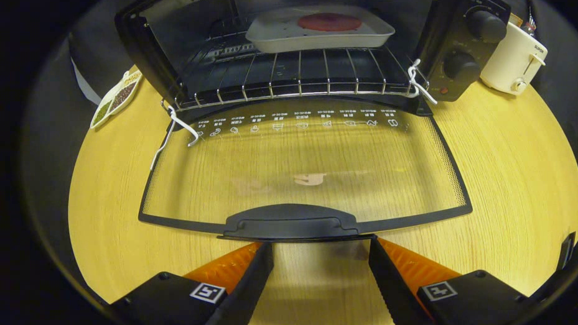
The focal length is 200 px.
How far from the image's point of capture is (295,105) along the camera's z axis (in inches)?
8.82

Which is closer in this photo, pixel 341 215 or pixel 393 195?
pixel 341 215

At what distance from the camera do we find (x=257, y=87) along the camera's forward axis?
0.174m

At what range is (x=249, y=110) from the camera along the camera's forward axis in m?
0.229

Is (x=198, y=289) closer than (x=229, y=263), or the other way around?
(x=198, y=289)

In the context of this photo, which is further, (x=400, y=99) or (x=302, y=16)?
(x=302, y=16)

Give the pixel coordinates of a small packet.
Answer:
[116,99]

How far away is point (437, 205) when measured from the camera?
0.143m

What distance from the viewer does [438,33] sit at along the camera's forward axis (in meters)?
0.101

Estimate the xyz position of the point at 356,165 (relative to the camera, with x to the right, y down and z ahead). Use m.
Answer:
(0.061, 0.003, 0.176)

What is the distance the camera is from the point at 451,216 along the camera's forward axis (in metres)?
0.100

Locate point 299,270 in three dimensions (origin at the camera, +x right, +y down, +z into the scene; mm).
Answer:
(5, 96, 138)

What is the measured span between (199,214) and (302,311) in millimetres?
129

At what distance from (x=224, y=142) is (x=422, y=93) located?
19.8 centimetres

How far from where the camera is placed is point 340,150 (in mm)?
187

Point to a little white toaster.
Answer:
(514, 63)

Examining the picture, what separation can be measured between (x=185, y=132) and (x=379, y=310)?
0.289 meters

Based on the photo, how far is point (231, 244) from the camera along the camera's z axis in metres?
0.156

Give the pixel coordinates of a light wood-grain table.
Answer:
[499,181]

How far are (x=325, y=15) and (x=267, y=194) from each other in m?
0.260
